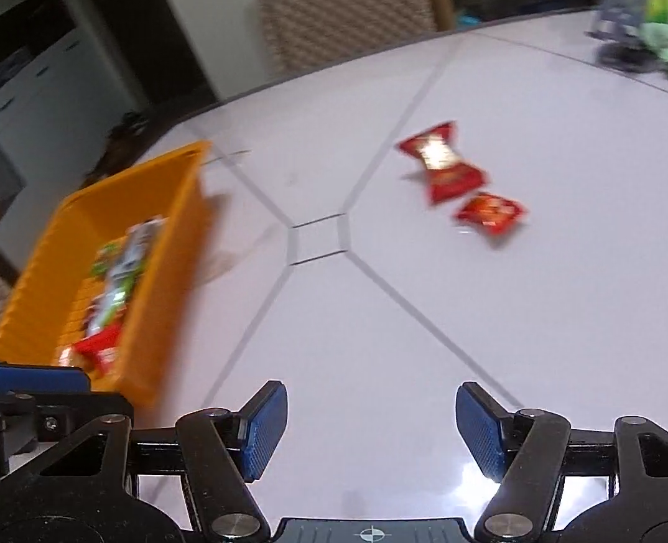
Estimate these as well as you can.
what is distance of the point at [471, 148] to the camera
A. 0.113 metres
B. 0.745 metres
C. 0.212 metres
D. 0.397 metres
D
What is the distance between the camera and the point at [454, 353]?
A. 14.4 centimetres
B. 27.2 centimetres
B
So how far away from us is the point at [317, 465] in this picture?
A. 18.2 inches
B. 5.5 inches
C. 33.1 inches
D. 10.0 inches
D
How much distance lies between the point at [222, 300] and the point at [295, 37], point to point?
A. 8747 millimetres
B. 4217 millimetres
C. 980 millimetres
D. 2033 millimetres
C
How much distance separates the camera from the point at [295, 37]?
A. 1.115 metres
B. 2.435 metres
A
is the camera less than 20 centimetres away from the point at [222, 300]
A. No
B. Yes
A
